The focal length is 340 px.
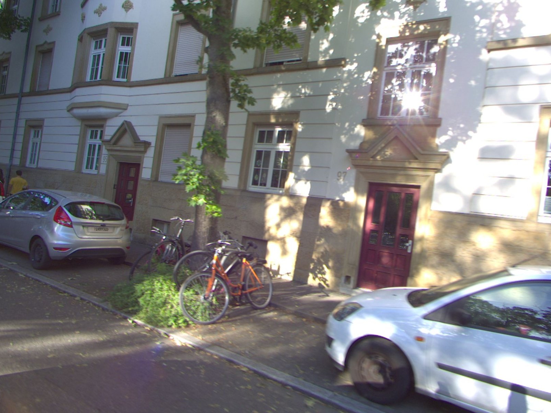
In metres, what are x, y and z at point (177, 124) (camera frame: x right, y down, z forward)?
(-2.93, -2.38, 10.59)

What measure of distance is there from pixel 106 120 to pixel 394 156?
33.4 feet

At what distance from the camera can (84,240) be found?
667 cm

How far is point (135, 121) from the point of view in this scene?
11543mm

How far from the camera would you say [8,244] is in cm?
734

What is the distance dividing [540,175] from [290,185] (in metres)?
4.93

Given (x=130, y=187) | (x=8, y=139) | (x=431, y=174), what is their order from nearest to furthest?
(x=431, y=174)
(x=130, y=187)
(x=8, y=139)

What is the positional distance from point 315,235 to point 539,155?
14.6 feet

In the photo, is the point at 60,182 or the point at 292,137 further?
the point at 60,182

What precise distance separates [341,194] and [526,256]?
3.61 meters

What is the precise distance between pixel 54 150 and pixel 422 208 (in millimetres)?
14050

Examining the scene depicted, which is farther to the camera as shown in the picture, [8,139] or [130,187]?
[8,139]

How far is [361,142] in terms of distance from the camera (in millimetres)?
7330

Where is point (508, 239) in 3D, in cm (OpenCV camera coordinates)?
(406, 55, 566)

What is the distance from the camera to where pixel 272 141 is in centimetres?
887

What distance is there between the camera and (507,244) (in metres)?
5.65

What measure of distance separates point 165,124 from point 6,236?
5.13m

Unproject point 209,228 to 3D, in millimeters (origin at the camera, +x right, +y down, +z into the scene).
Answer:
(-1070, 345, 5662)

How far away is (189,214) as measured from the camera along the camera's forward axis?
9806 mm

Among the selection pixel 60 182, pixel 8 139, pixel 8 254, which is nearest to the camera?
pixel 8 254

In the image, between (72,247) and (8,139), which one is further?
(8,139)

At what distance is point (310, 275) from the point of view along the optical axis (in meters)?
7.61

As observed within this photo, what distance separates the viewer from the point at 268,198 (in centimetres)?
844
